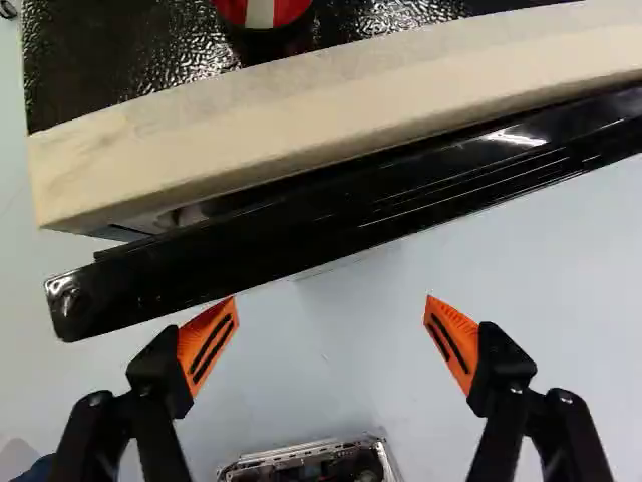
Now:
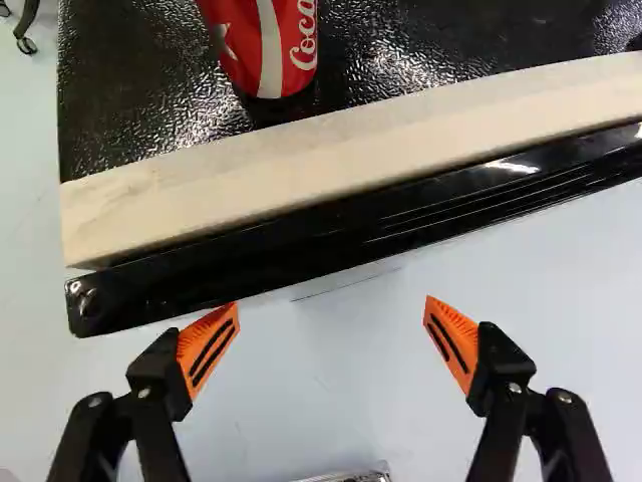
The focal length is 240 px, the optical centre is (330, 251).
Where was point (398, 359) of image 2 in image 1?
[397, 334]
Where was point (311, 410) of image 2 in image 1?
[312, 381]
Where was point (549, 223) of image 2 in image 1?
[554, 200]
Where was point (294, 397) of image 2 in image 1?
[296, 369]
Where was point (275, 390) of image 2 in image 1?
[277, 362]
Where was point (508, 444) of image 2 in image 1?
on the gripper
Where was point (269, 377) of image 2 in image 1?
[271, 350]
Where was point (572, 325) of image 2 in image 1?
[569, 303]
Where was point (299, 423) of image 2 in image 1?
[301, 392]
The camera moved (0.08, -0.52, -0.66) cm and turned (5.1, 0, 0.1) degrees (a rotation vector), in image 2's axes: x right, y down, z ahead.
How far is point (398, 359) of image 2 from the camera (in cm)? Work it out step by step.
Match in image 1: (397, 334)
Lens distortion: small
Corrected for the turn = (397, 334) rotated by (-5.1, 0, -0.1) degrees = (400, 359)
Parallax in x = 400 - 398 = 2 px, too small to triangulate
Depth by eye ≈ 87.3 cm
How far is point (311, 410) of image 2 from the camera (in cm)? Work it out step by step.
Match in image 1: (312, 381)
Lens distortion: small
Corrected for the turn = (312, 381) rotated by (-5.1, 0, -0.1) degrees = (311, 410)
Parallax in x = 311 - 311 = 0 px, too small to triangulate
Depth by eye ≈ 82.7 cm
